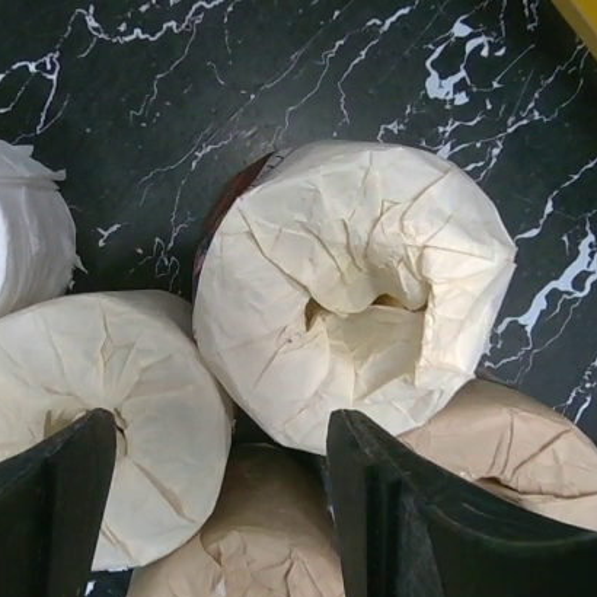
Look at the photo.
From the viewpoint of someone looking back toward the camera, is the paper towel wrapper at (356, 275) left of the tan roll at (494, 436)?

No

Which edge should a side-to-side scan start from, right or left, if the paper towel wrapper at (356, 275) is meant to come ahead of the tan roll at (494, 436)?

Left

